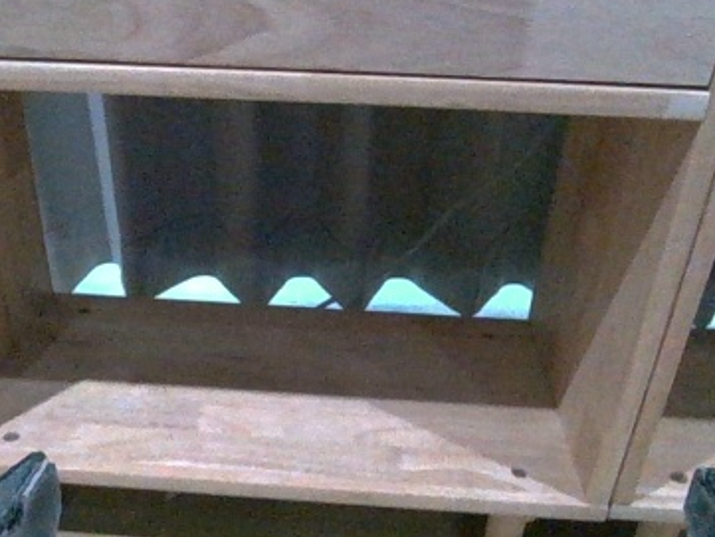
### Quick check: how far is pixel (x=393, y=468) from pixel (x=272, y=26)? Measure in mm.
404

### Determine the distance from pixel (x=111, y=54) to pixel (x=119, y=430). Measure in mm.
376

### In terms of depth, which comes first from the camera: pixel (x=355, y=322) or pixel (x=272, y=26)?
pixel (x=272, y=26)

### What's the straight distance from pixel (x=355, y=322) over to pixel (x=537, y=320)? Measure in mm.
194

